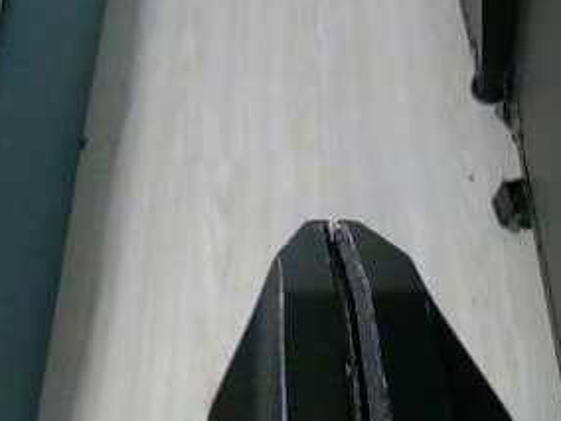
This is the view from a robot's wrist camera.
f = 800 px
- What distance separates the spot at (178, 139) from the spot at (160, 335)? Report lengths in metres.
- The distance is about 0.246 metres.
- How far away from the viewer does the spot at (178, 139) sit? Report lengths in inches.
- That's 38.3 inches.
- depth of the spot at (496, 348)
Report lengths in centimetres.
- Close to 76.1 centimetres.
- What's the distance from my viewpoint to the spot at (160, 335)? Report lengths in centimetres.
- Close to 85.6 centimetres.
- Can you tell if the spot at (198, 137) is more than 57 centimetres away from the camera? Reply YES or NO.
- YES.
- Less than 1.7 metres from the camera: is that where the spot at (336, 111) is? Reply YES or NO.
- YES.
